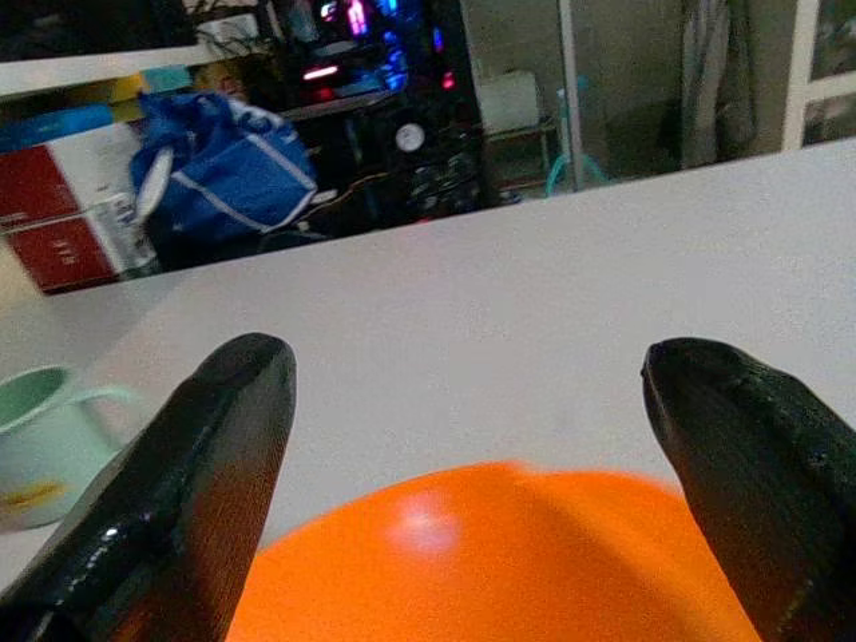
Prompt: how wide is the blue bag at [242, 174], more than 20 centimetres? Reply YES or NO.
Response: YES

Prompt: Please determine how far apart the blue bag at [242, 174] and the orange bowl at [468, 554] are. Round it. Use a full sentence.
Response: Between the blue bag at [242, 174] and the orange bowl at [468, 554], the distance is 73 centimetres.

